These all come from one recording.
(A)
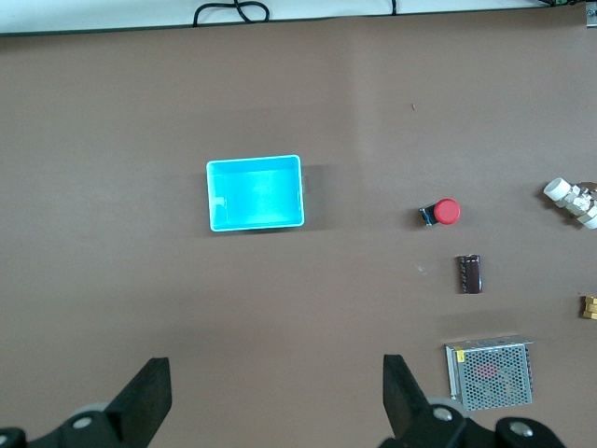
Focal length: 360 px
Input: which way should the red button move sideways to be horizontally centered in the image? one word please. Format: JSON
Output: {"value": "left"}
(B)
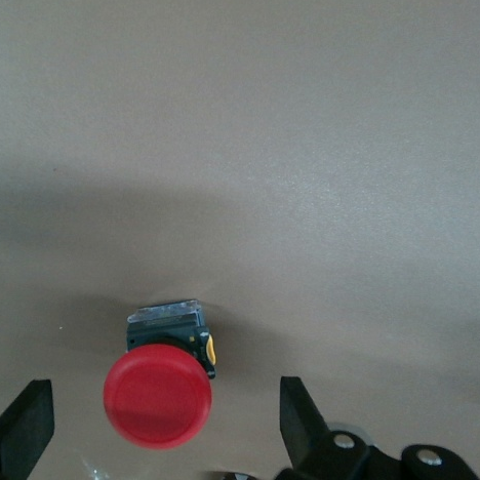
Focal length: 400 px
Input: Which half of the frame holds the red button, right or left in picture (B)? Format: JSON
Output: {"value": "left"}
